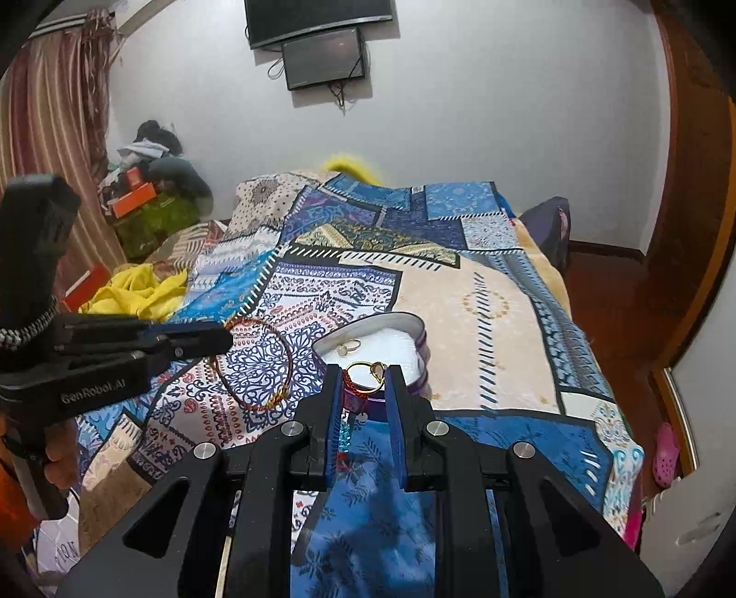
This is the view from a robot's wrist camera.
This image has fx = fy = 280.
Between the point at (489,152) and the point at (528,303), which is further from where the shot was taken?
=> point at (489,152)
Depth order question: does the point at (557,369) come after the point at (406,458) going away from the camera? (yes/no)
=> yes
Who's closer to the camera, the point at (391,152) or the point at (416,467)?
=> point at (416,467)
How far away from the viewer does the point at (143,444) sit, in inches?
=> 6.5
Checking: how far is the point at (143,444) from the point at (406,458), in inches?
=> 9.0
